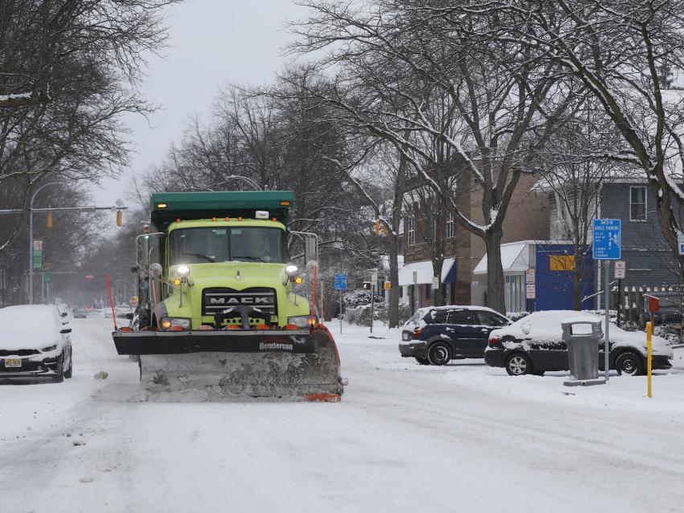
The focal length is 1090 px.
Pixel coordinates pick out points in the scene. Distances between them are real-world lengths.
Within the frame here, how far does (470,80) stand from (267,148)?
2684 centimetres

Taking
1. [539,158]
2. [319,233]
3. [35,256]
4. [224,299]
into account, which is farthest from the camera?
[35,256]

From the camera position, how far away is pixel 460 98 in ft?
138

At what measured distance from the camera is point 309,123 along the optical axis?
108ft

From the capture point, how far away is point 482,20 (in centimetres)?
2356

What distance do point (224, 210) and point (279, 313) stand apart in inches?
108

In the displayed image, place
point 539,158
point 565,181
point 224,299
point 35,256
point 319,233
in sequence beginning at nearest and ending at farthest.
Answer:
point 224,299
point 539,158
point 565,181
point 319,233
point 35,256

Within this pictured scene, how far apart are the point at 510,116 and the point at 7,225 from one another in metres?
44.9

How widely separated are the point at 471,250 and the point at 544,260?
11120 mm

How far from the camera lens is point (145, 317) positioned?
20.3 metres

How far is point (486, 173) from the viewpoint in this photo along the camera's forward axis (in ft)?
112

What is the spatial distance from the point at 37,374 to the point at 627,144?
1824cm

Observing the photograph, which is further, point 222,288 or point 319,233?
point 319,233

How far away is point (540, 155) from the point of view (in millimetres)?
28475

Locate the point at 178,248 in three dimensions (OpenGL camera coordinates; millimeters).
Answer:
(-2795, 144, -18607)

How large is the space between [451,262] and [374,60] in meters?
32.3

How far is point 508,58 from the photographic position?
22.6 m

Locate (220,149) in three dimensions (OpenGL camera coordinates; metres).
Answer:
(-6.62, 5.86, -59.56)

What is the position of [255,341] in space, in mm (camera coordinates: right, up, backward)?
(-1296, -1266, -16288)

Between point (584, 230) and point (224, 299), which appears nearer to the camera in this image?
point (224, 299)

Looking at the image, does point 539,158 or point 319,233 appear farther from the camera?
point 319,233

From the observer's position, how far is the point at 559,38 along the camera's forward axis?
21.3m

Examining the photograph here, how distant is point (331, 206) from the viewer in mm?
54566
